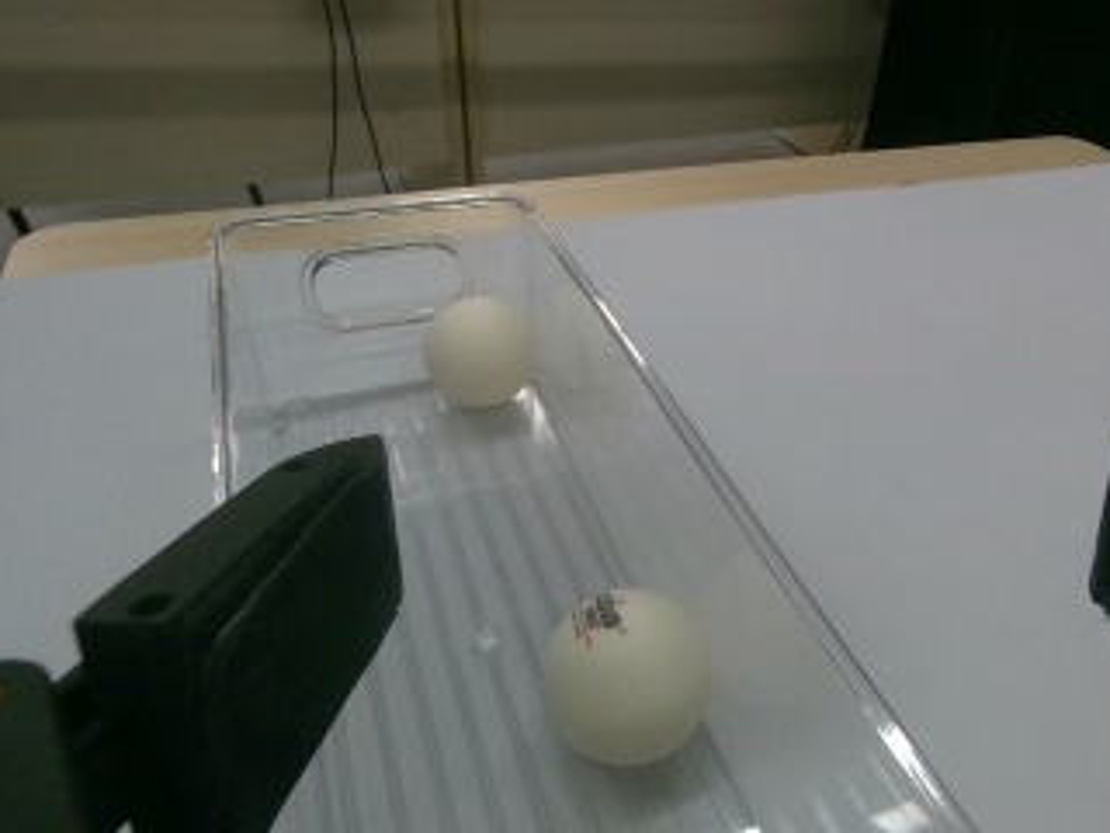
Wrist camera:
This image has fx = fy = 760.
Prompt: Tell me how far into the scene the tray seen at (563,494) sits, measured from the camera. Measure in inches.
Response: I'd estimate 10.2in.

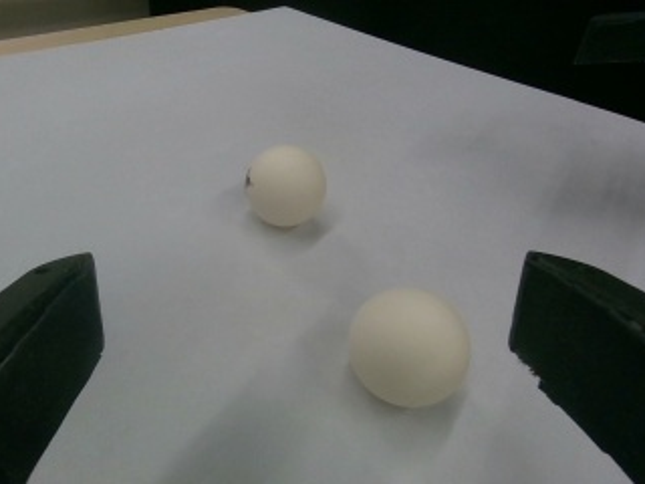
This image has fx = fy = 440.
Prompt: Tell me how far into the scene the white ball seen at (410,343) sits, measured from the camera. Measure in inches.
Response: I'd estimate 5.4in.

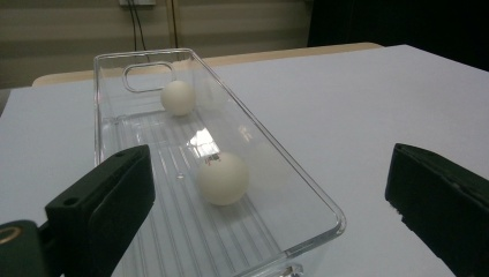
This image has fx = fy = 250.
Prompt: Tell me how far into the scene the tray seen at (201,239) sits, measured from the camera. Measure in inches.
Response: I'd estimate 7.2in.

